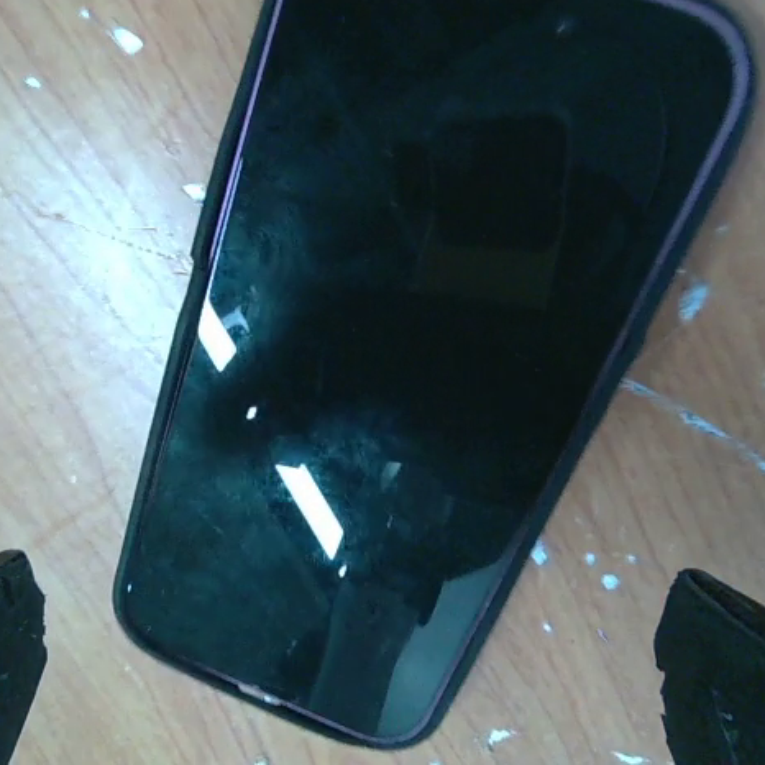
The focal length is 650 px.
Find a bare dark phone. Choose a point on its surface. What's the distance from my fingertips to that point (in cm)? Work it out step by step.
Where the fingertips would meet: pixel (354, 587), depth ≈ 9.6 cm
Bare dark phone: pixel (470, 169), depth ≈ 10.4 cm
Forward = object depth - fingertip depth = 10.4 - 9.6 = 0.8 cm
Right of the fingertips ≈ 1.9 cm
Down from the fingertips ≈ -6.5 cm
Straight-line distance = √(forward² + right² + down²) = √(0.8² + 1.9² + (-6.5)²) = 6.8 cm
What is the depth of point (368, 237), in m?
0.110
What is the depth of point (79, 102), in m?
0.122
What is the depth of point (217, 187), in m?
0.113
